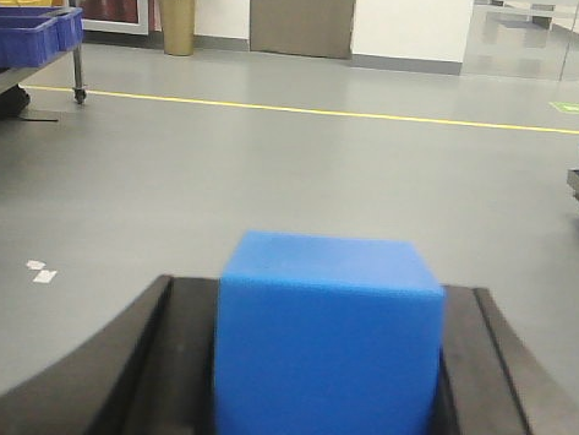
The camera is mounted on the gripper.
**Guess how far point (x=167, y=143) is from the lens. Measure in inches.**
115.8

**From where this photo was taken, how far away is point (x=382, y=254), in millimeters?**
99

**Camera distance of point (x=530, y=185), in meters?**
2.765

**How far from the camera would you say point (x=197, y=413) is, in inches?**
3.4

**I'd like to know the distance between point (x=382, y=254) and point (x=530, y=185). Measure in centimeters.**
288.7

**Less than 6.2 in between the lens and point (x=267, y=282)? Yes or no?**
Yes

